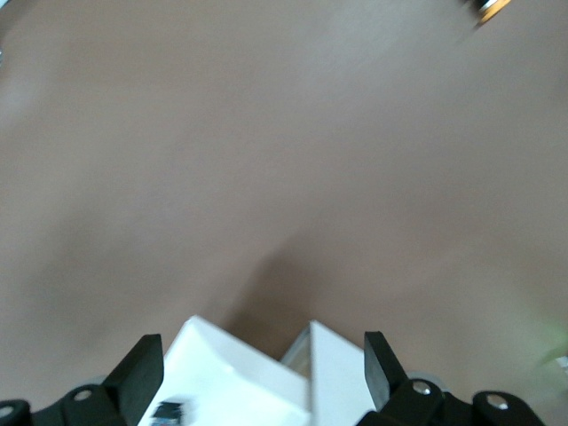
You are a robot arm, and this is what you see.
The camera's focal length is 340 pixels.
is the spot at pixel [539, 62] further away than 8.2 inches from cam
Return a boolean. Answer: True
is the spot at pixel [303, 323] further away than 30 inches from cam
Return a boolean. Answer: False
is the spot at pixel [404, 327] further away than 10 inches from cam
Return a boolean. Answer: True
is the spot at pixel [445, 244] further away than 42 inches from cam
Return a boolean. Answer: False
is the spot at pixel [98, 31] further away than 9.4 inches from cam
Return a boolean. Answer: True
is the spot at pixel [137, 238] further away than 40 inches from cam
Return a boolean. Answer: False
